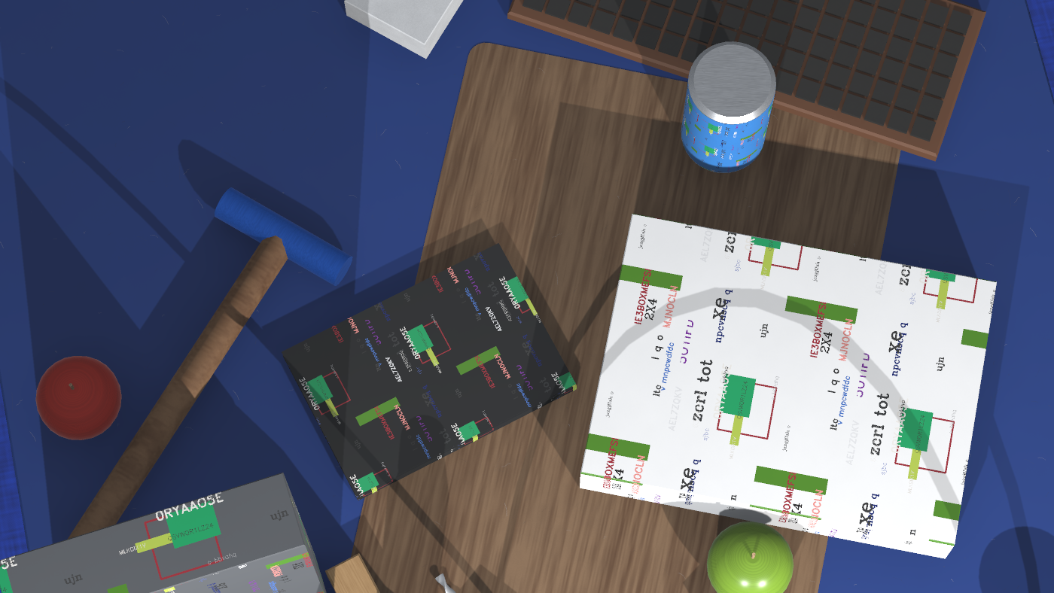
What distance separates the spot at column 714, row 22 from the camera? I need it in feet.
7.5 ft
How far from the hammer seen at column 214, row 342 is the spot at column 807, row 371? I need it in feet.
1.5 ft
camera to the book seen at column 428, row 371 distance pls
I need it in feet.
7.3 ft
What's the distance from my viewpoint to the box seen at column 790, row 386? I need it in feet.
7.1 ft
Tell me the distance between the book seen at column 428, row 371 and the can seen at column 727, row 107. I need it in feet.
1.0 ft
